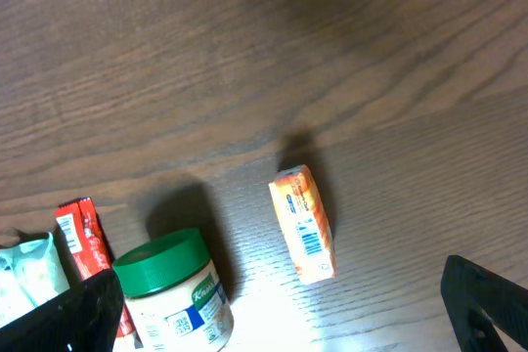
Break down the path from the hand to the jar at pixel x=175, y=298 into its three gripper-frame parts. Report lengths in centimetres. Roughly is fine. Use a full sentence. Answer: Measured from the fingertips in the gripper frame, the jar at pixel x=175, y=298 lies 7 centimetres to the left, 9 centimetres down and 8 centimetres forward.
Check the distance from my fingertips to the slim red stick packet at pixel x=75, y=214. Report lengths in centimetres. Roughly is fine. Use a full sentence. Answer: The slim red stick packet at pixel x=75, y=214 lies roughly 24 centimetres from the fingertips.
What's the approach-axis offset to the orange box at pixel x=297, y=201 from the fingertips? Report lengths in centimetres. Roughly is fine. Use a full sentence. Answer: Along the tool axis, the orange box at pixel x=297, y=201 sits beyond the tool tip by 11 centimetres.
Right or left: which way to slide the gripper toward the orange box at pixel x=297, y=201? Use a full sentence. Answer: Compared with the jaws, the orange box at pixel x=297, y=201 is off to the right.
